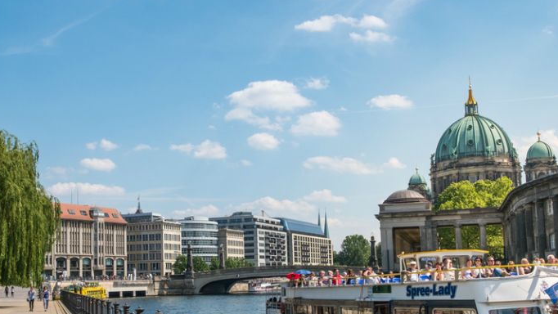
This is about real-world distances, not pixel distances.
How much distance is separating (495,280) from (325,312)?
1124cm

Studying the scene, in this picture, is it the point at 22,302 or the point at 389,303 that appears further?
the point at 22,302

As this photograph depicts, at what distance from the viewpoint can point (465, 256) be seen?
3724cm

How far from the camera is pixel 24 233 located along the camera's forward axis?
45729mm

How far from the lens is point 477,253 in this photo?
114ft

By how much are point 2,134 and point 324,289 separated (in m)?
26.8

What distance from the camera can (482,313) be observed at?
22.2 m

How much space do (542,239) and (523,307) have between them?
45474mm

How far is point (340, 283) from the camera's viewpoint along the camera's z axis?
32.0m

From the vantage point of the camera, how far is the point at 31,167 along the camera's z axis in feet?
161

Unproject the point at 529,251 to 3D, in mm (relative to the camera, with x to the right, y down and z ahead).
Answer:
(22181, 8405, 71546)

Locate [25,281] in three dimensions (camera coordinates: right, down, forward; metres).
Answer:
(-15.28, 7.54, 46.38)

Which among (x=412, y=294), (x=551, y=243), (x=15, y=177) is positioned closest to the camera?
(x=412, y=294)

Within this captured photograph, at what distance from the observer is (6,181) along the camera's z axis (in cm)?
4534

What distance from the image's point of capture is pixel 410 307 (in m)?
25.1

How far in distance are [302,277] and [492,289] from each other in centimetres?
1607

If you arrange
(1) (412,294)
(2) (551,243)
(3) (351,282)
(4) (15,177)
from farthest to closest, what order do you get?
(2) (551,243) → (4) (15,177) → (3) (351,282) → (1) (412,294)

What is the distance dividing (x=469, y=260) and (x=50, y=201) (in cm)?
3100

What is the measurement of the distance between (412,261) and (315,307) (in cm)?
457

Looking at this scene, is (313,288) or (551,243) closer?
(313,288)

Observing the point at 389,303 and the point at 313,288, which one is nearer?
the point at 389,303

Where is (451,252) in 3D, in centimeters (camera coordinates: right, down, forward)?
(733, 408, 3417)

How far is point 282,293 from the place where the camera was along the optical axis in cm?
3959
